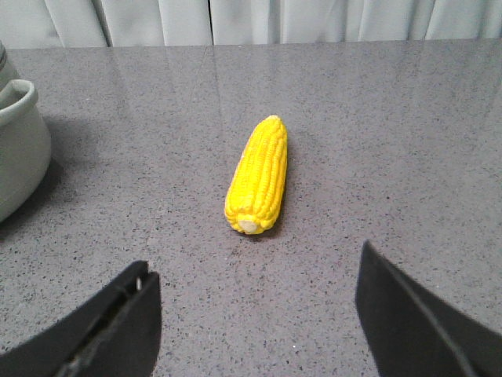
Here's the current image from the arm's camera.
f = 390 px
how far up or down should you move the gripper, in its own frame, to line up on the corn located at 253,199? down by 66 millimetres
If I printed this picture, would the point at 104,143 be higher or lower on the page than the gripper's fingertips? higher
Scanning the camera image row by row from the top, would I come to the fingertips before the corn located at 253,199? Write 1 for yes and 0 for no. 0
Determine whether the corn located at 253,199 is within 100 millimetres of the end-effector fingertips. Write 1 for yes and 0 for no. 0
